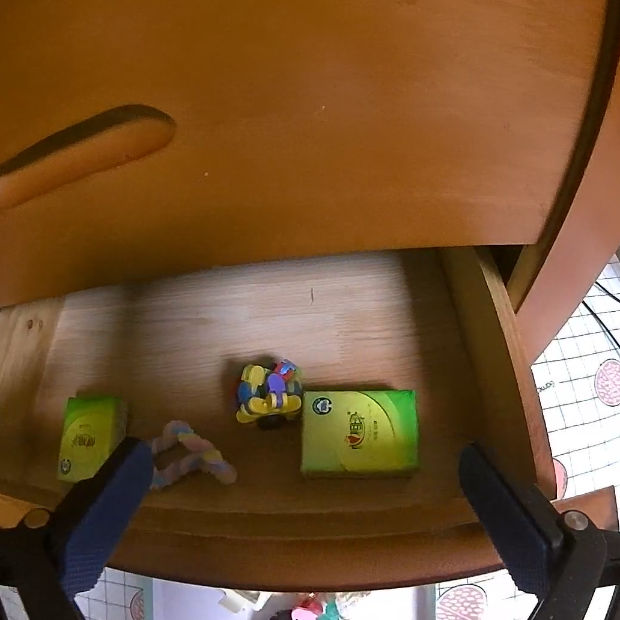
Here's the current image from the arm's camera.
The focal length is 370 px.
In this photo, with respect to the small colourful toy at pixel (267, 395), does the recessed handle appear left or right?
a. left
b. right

a.

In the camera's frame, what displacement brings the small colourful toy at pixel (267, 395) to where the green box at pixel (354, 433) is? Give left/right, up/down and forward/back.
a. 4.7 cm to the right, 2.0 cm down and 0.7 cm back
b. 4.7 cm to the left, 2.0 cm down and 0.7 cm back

a.

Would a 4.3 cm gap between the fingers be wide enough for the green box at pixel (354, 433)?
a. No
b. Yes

a.

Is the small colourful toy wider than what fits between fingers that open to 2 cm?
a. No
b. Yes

b.

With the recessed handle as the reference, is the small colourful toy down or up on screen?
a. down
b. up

a.

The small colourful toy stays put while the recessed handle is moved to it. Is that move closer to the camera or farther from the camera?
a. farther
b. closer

a.

